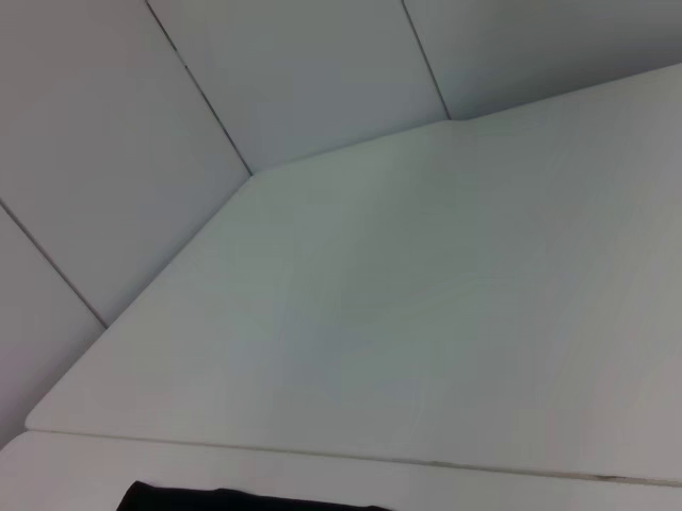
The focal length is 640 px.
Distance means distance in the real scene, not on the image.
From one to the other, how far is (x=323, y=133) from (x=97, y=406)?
21.30 inches

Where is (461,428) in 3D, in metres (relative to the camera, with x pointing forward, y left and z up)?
(0.464, -0.082, -0.123)

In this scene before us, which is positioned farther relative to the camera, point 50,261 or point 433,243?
point 50,261

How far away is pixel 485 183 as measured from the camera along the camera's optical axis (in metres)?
0.743

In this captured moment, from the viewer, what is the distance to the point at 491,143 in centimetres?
82.0

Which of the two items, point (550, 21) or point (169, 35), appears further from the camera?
point (169, 35)

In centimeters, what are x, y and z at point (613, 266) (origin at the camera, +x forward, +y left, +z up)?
(52.8, -21.6, -0.7)

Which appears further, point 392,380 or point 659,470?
point 392,380

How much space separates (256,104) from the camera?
1.063 meters

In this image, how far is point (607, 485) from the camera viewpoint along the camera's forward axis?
0.378 m

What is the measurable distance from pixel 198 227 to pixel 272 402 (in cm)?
54.6

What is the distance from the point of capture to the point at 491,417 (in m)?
0.460

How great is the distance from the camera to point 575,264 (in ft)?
1.812

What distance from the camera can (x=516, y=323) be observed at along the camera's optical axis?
0.527m

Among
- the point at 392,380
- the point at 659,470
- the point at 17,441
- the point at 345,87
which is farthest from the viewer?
the point at 345,87

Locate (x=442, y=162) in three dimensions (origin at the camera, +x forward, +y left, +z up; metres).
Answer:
(0.844, -0.125, 0.125)

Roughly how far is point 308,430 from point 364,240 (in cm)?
28.8

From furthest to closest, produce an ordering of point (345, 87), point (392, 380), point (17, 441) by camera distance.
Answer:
1. point (345, 87)
2. point (17, 441)
3. point (392, 380)

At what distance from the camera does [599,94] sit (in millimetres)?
792

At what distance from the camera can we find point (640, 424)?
1.314 feet

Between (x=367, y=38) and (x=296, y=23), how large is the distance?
108mm

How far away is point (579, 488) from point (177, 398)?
42.9cm

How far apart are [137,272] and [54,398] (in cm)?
23.1
